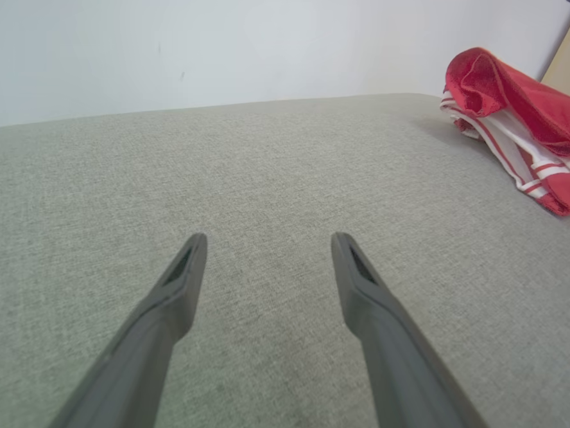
What is the Euclidean distance between the surface at <397, 143> and the surface at <544, 163>?
Answer:
roughly 11.7 centimeters
What is the Euclidean distance between the surface at <207, 58> and the surface at <316, 31>?
Answer:
roughly 19.9 centimeters
What is the Euclidean distance between the surface at <477, 260> and the surface at <538, 208>?
Answer:
roughly 11.7 centimeters
What is the distance between the camera and the surface at <126, 410>?
Answer:
roughly 5.5 centimeters
What is the range offset of the surface at <207, 58> behind the surface at <538, 208>?
Answer:
roughly 21.3 centimeters
How far does the camera sit from the surface at <544, 163>?
Answer:
roughly 26.3 centimeters
the surface at <316, 31> further from lens than the surface at <397, 143>
Answer:
yes
Give me the range from the camera to the surface at <477, 260>.
Answer:
roughly 18.8 centimeters
